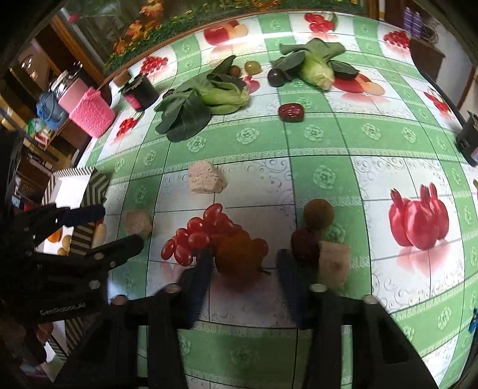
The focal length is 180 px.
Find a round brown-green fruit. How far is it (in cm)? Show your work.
Location: (318, 214)
Edge pixels: (318, 198), (318, 231)
Size in the image = 231 − 198 = 33 px
Real size ≈ 2.2 cm
Depth = focal length × real size ÷ size in the image = 180 × 2.2 ÷ 33 = 12.0 cm
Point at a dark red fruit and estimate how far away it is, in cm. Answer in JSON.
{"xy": [305, 244], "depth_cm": 11.4}
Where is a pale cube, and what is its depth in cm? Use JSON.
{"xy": [333, 260], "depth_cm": 9.5}
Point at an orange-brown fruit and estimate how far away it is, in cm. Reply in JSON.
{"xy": [237, 254], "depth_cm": 11.0}
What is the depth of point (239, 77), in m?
0.225
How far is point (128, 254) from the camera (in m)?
0.118
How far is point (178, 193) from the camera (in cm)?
17.3
